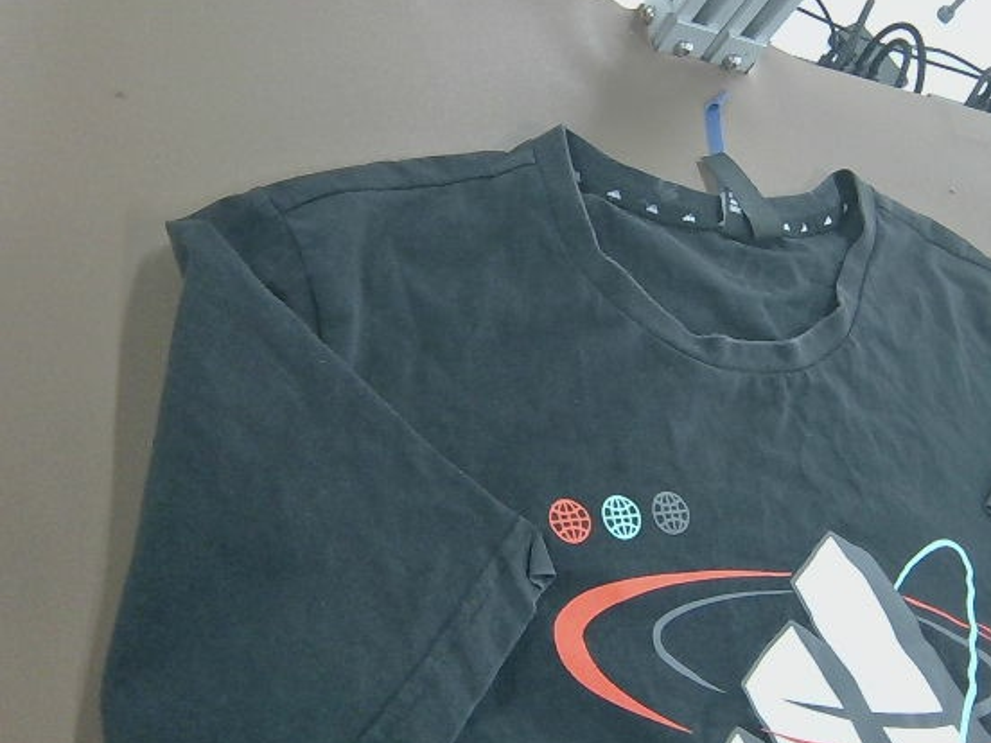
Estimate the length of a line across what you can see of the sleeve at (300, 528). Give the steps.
True span ≈ 13.4 cm
Endpoints: (144, 504), (549, 566)
Span in the image = sqrt((549 - 144)^2 + (566 - 504)^2) = 410 px
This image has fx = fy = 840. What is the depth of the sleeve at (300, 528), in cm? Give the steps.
Distance = focal length * true span / span in the image = 840 * 13.4 / 410 = 27.5 cm
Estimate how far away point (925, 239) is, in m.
0.487
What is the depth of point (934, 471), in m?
0.416
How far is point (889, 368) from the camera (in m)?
0.431
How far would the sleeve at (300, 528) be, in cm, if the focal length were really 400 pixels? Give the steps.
Distance = focal length * true span / span in the image = 400 * 13.4 / 410 = 13.1 cm
